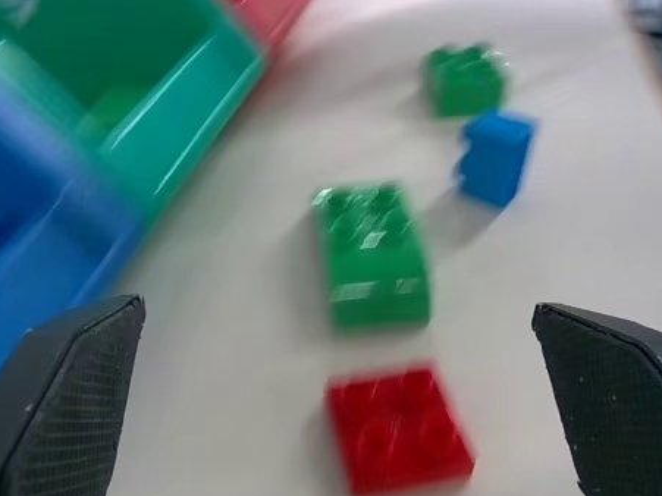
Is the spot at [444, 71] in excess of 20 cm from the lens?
yep
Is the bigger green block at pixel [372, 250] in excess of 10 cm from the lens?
yep
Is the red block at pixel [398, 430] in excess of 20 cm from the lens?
nope
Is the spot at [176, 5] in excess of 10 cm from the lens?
yep
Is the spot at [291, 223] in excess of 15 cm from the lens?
yep
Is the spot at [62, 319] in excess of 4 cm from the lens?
yep
